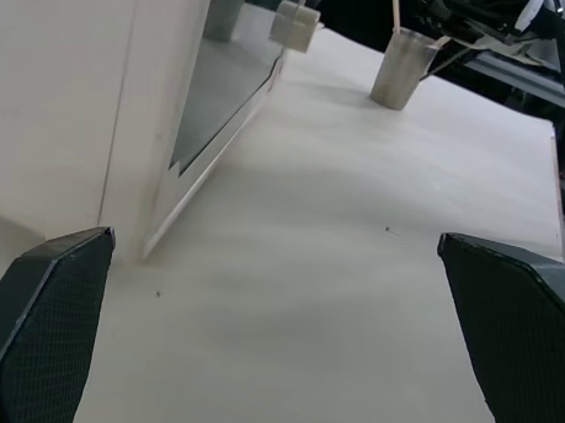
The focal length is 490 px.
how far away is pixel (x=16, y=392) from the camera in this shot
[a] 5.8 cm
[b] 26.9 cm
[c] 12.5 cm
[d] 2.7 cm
a
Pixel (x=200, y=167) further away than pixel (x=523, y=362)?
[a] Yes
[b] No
a
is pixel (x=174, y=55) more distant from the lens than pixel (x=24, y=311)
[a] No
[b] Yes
b
